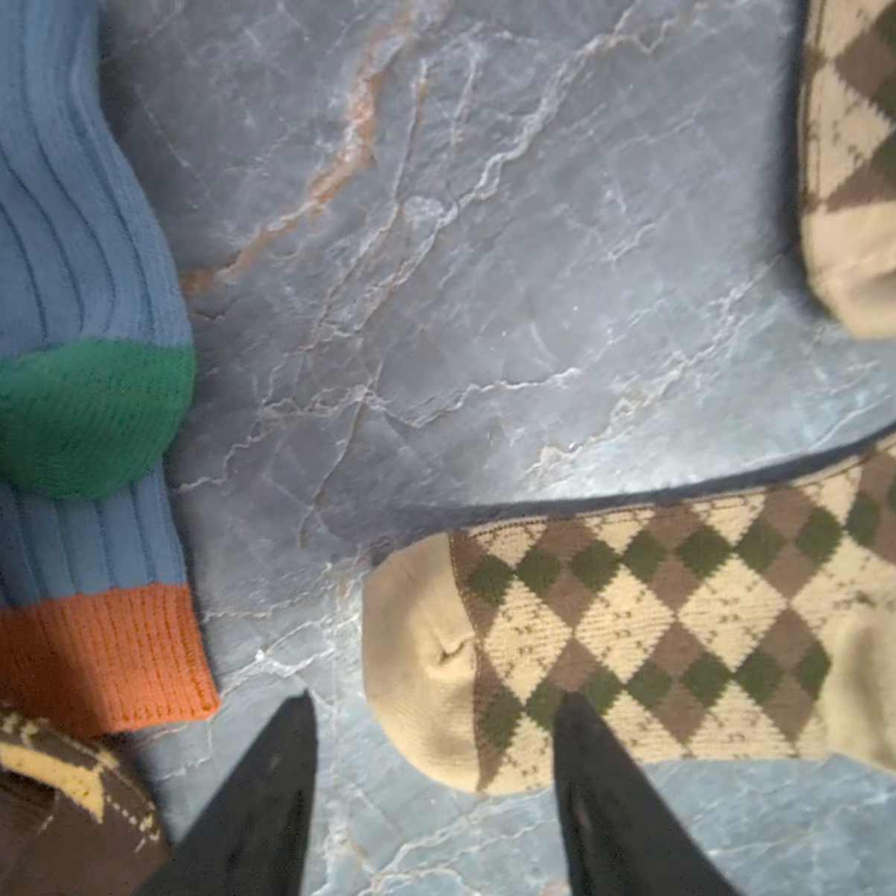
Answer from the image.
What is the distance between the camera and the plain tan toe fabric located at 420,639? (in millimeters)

142 millimeters

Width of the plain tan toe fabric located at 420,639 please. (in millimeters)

32 millimeters

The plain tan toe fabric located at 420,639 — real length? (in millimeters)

61 millimeters

